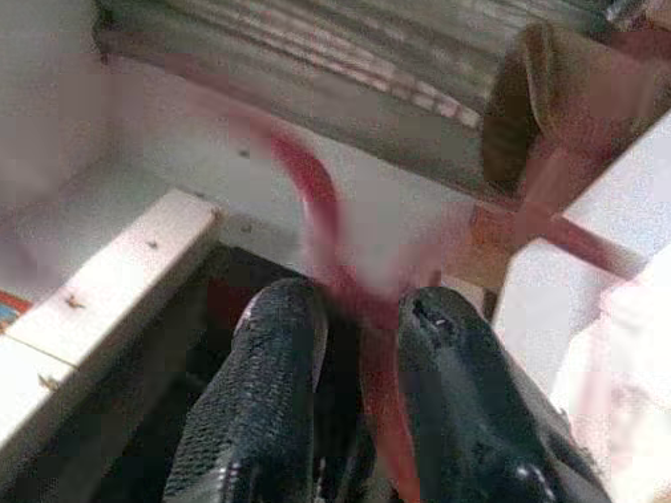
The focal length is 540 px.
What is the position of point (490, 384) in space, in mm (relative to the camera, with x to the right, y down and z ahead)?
(20, 17, 68)

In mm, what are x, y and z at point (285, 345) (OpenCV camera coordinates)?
(-7, 13, 72)

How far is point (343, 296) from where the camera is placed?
84 mm

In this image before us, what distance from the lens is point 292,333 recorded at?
76mm

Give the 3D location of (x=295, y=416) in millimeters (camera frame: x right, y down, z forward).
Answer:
(-5, 19, 63)

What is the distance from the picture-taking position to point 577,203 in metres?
0.58

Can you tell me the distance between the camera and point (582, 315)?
1.466 feet

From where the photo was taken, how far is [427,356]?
0.248 feet

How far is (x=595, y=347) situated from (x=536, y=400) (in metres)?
0.33

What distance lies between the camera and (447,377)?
7.1cm

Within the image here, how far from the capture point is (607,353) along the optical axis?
33.8 cm

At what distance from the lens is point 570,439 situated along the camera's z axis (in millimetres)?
67

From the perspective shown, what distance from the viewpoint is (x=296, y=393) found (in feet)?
0.21
